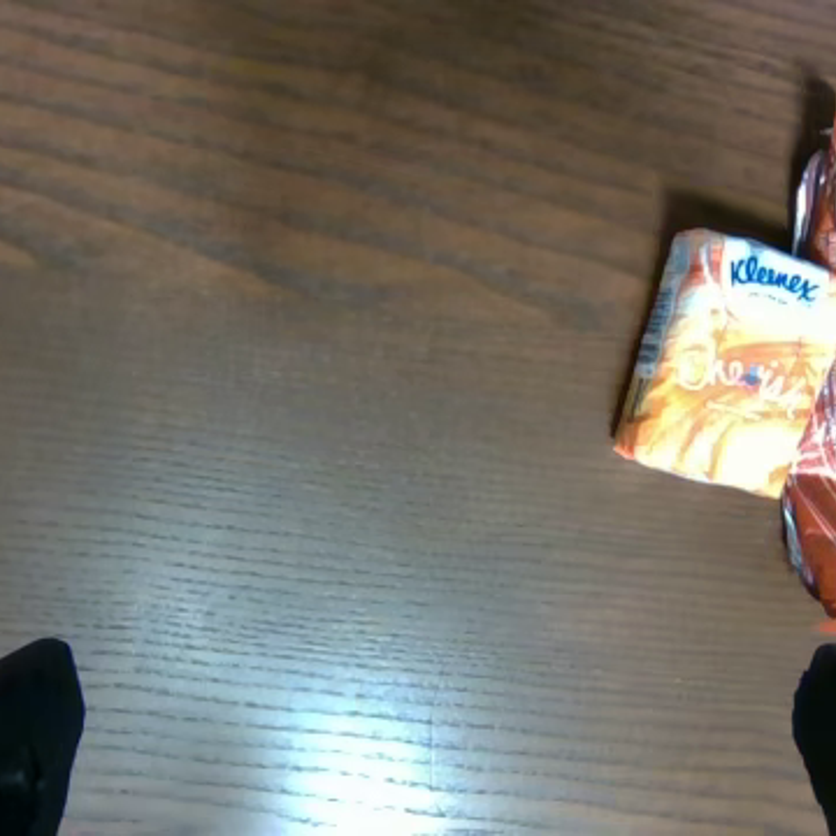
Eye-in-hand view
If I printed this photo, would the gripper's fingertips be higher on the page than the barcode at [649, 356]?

No.

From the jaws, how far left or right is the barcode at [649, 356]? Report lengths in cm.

Right: 6.8cm.

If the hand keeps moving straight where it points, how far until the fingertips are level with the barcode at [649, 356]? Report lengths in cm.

Around 15.3cm.

